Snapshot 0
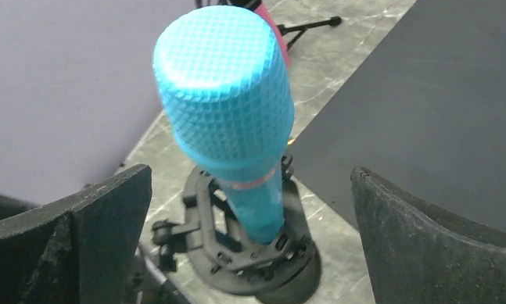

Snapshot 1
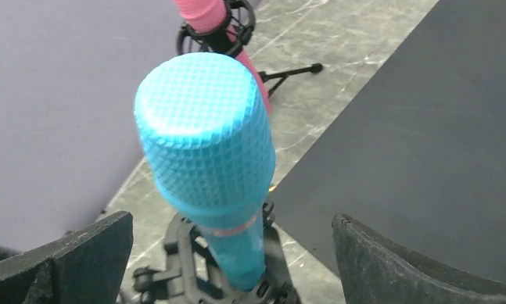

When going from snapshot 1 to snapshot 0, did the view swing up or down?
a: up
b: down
b
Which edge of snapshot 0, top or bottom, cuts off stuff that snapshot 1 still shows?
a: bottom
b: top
b
